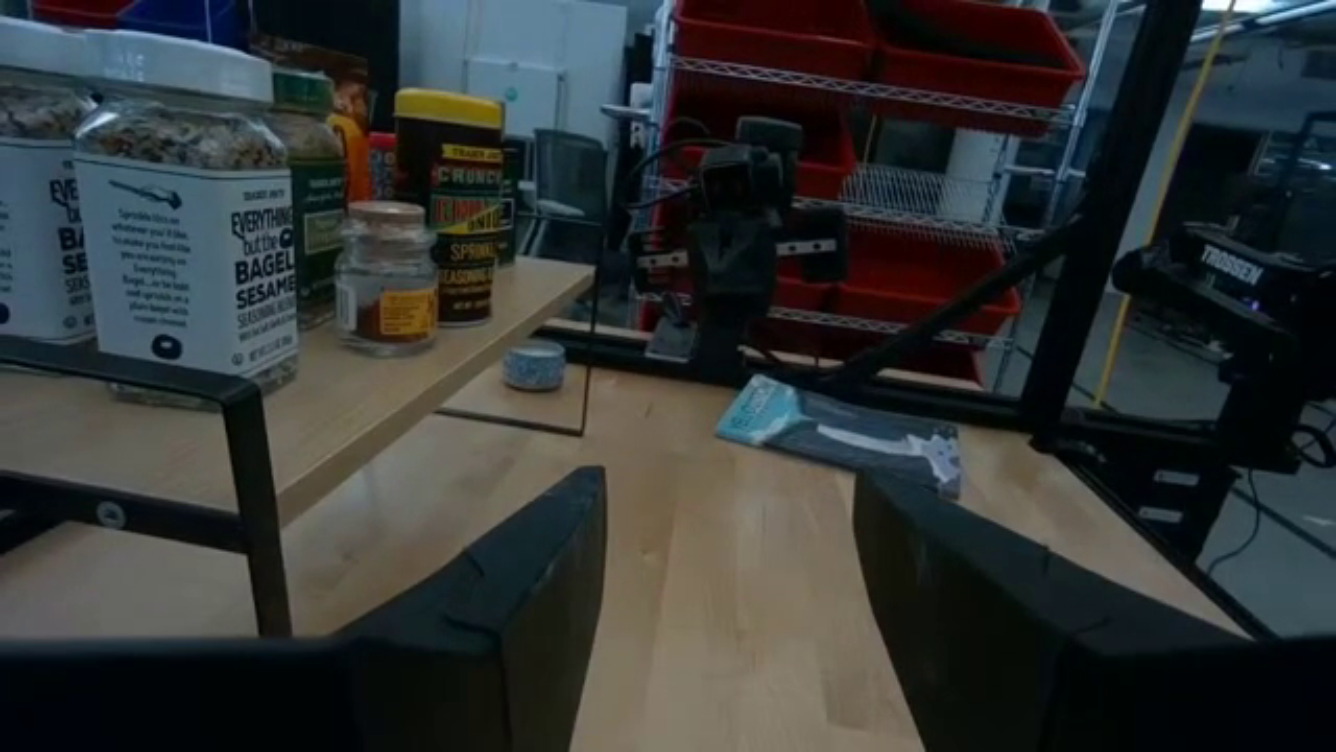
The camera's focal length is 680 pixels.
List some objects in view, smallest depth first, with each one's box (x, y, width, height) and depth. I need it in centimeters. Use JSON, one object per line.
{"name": "plastic packaged item", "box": [75, 31, 224, 360], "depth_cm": 18.8}
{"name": "plastic packaged item", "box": [0, 19, 94, 326], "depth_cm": 21.2}
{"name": "small glass spice jar", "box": [336, 201, 102, 156], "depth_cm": 27.2}
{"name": "plastic packaged item", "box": [265, 69, 82, 261], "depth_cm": 27.9}
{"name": "black yellow-lidded canister", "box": [395, 90, 110, 236], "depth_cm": 30.5}
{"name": "blue tape roll", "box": [503, 338, 63, 53], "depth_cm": 66.0}
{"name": "metal wire shelf", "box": [670, 56, 403, 71], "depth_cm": 182.6}
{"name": "red plastic bin", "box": [875, 0, 211, 136], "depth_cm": 185.1}
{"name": "red plastic bin", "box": [833, 230, 188, 106], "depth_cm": 203.7}
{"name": "metal wire shelf", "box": [651, 165, 374, 90], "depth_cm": 217.4}
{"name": "gray office chair", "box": [520, 130, 87, 133], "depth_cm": 348.9}

